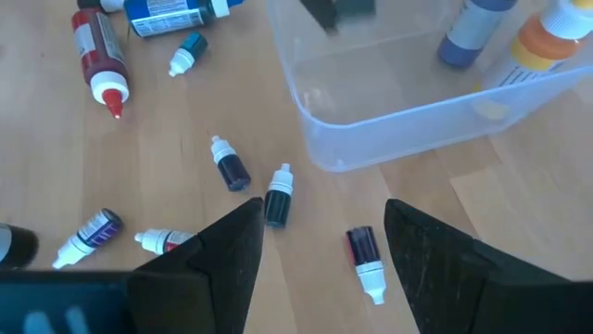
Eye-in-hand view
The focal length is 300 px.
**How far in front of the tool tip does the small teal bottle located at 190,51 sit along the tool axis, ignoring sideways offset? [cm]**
20.2 centimetres

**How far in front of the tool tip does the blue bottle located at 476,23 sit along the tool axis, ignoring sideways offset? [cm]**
16.4 centimetres

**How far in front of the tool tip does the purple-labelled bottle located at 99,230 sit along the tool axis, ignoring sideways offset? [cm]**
8.5 centimetres

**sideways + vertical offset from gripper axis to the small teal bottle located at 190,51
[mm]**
Left: 109 millimetres and up: 58 millimetres

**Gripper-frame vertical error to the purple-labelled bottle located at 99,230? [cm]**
Down: 6.0 centimetres

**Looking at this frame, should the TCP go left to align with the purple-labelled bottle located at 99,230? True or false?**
True

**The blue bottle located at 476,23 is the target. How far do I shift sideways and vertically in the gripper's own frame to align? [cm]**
Right: 13.1 centimetres and up: 7.9 centimetres

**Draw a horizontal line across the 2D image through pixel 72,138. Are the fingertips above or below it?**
Below

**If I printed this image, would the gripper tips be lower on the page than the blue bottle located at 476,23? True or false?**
True

